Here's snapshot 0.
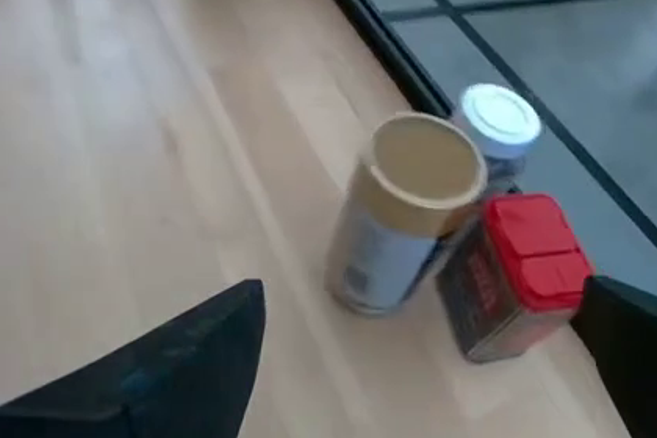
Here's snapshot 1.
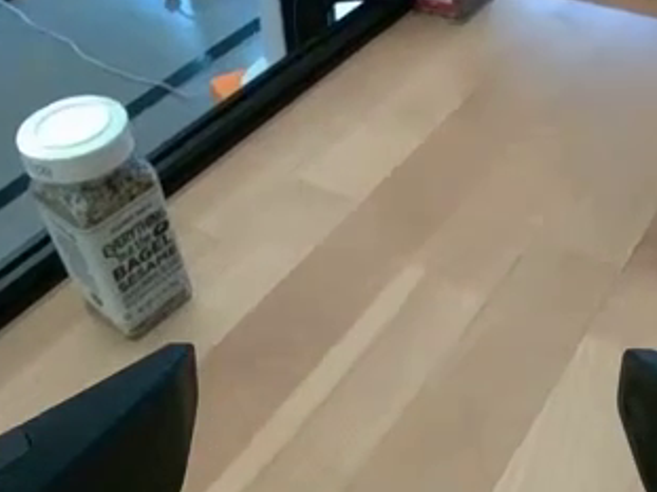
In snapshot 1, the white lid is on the left.
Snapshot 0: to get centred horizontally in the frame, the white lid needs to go left.
